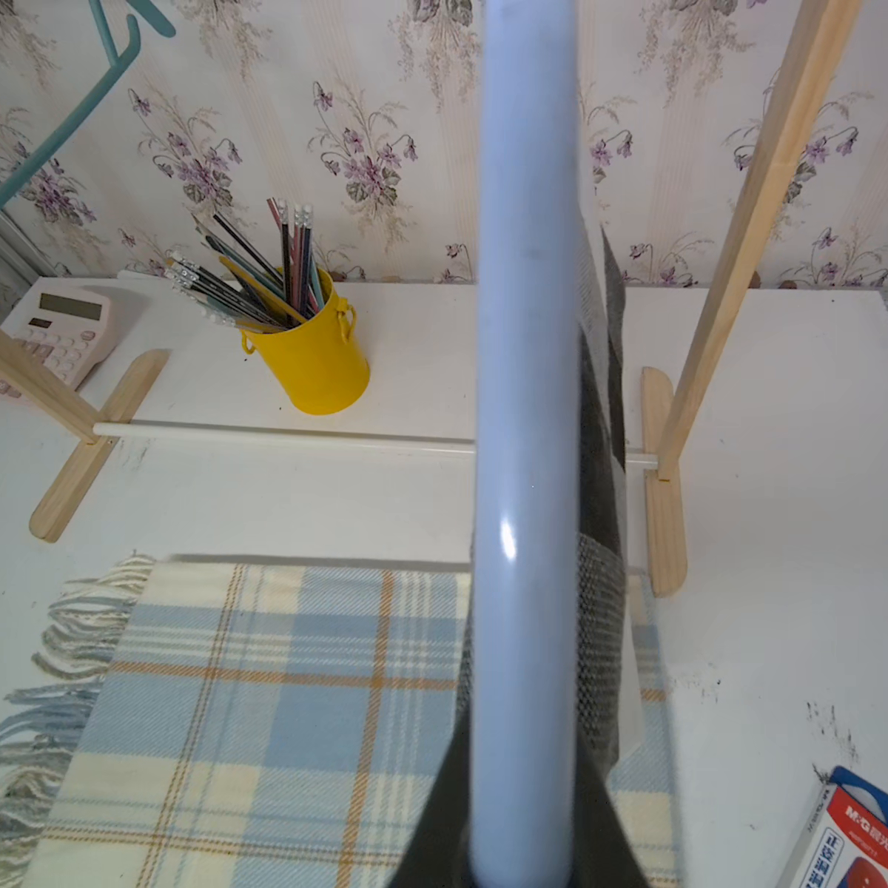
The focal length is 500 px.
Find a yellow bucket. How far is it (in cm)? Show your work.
Position in the image: (314, 356)
Edge pixels: (279, 381), (355, 320)
Size in the image = √((355 - 279)² + (381 - 320)²) = 97 px
True size ≈ 9.4 cm
Distance = focal length × true size / size in the image = 500 × 9.4 / 97 = 48.5 cm
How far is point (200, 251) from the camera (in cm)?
68.0
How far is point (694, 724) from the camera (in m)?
0.368
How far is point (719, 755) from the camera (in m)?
0.358
